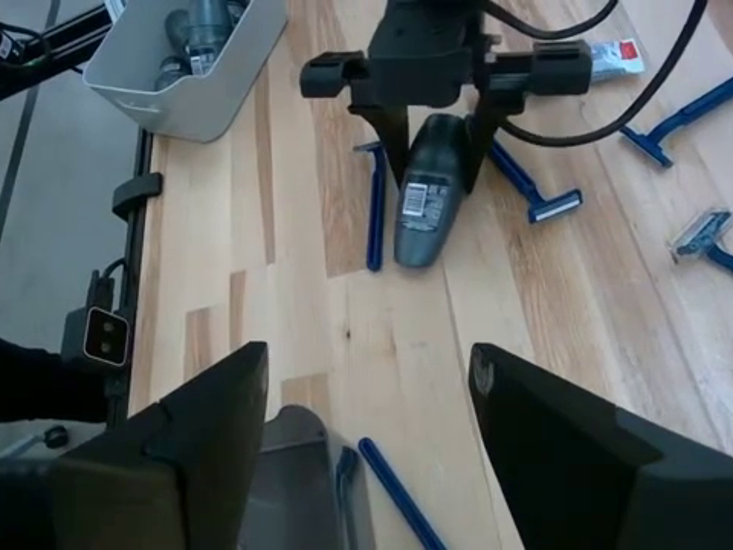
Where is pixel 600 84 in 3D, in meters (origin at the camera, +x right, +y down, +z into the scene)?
(0.175, -0.143, 0.387)

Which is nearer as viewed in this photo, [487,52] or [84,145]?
[487,52]

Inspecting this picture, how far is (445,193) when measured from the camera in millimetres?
346

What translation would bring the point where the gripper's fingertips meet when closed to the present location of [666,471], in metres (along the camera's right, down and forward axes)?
(0.033, 0.003, -0.050)

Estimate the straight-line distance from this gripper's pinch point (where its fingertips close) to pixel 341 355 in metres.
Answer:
0.26

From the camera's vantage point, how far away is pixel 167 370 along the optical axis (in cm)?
40.2

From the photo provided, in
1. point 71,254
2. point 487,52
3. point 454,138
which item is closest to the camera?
point 487,52

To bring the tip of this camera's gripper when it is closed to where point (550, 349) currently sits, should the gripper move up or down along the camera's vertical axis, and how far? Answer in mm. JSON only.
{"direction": "down", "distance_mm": 28}

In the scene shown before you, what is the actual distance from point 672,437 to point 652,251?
0.30 m

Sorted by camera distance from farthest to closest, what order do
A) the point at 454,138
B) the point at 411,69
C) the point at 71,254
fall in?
the point at 71,254
the point at 454,138
the point at 411,69

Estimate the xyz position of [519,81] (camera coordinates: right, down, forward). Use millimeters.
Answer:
(90, -114, 302)

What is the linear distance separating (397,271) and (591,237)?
0.434 feet

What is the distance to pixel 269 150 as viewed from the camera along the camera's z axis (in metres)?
0.47

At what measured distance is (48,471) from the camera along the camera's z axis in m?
0.03

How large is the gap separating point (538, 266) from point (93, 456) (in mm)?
326

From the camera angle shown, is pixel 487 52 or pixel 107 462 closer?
pixel 107 462

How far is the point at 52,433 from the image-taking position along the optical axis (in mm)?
1405

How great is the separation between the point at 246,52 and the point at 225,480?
0.49 m

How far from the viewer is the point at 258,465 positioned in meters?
0.34

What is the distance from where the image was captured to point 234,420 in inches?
3.08

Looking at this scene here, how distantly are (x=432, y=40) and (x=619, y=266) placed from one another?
186mm

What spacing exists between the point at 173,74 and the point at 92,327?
0.28m

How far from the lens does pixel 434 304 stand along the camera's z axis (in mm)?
357

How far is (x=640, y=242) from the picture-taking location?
33.3 centimetres

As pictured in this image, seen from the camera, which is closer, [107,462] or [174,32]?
[107,462]

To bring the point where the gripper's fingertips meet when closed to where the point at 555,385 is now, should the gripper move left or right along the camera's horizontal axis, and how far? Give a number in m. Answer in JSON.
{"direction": "right", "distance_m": 0.030}

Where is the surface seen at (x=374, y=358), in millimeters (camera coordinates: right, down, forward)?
(5, 59, 354)
